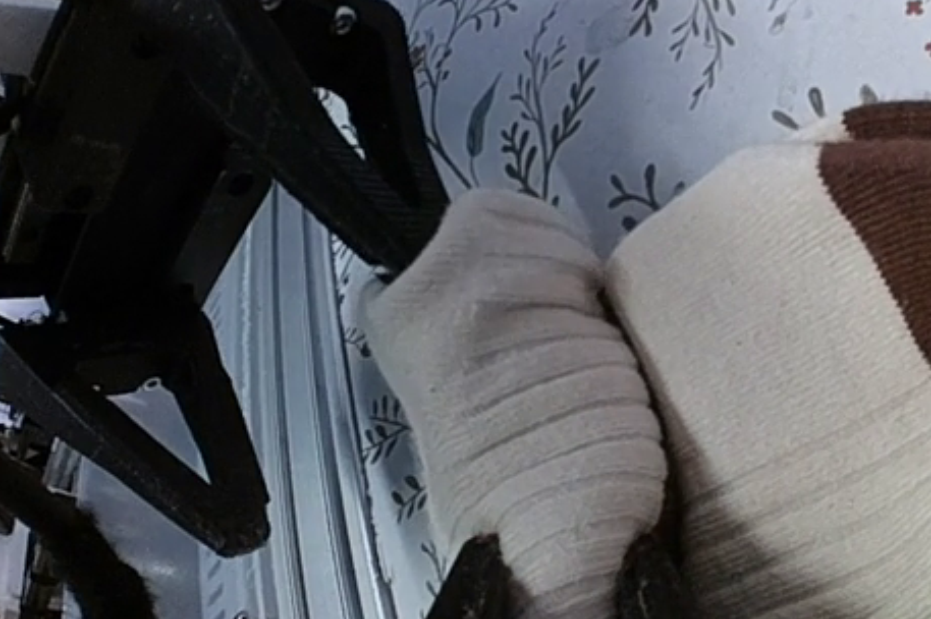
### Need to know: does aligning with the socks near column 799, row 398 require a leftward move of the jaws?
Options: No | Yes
No

